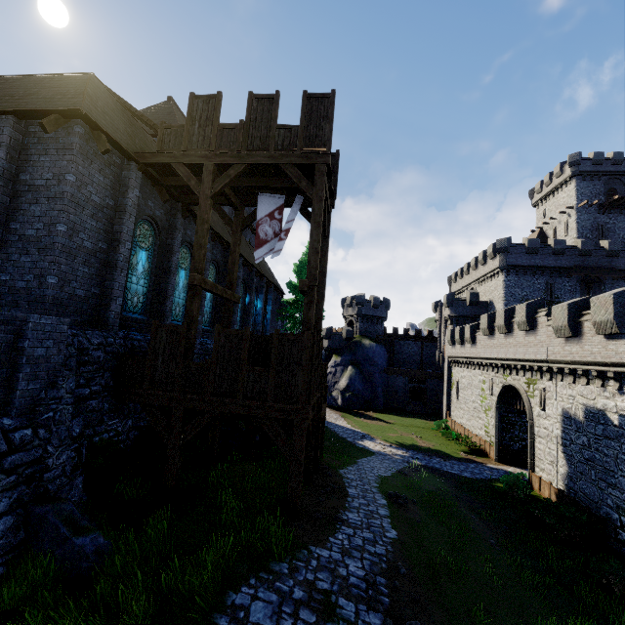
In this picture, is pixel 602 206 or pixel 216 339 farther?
pixel 602 206

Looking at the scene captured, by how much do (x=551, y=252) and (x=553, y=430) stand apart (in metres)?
28.8

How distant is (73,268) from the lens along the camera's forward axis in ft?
30.3

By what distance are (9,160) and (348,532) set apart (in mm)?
14249

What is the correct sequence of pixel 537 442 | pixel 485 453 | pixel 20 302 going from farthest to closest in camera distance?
pixel 485 453 → pixel 537 442 → pixel 20 302

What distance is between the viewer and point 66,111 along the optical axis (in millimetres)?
8578

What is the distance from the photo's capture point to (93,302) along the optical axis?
32.8ft

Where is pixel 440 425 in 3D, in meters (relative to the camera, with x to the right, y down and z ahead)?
(14.24, 12.51, 34.66)

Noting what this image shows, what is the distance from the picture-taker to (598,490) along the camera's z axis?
50.6 ft

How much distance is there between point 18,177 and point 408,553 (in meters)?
15.4

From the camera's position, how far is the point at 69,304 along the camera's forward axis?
918cm

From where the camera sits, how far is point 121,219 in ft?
34.8

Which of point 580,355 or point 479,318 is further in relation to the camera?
point 479,318

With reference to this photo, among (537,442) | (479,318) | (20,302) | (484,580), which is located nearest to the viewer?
(20,302)

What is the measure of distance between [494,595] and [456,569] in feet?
4.45

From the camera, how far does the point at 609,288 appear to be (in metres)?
37.8

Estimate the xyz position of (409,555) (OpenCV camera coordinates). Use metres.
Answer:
(2.63, 6.58, 8.47)

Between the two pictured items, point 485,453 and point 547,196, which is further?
point 547,196

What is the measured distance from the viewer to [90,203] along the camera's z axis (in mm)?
9656

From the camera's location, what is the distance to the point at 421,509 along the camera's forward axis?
1319cm

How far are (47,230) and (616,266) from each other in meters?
52.9

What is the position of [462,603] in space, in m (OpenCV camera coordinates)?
(3.94, 7.63, 8.21)

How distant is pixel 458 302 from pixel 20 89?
46.9 metres
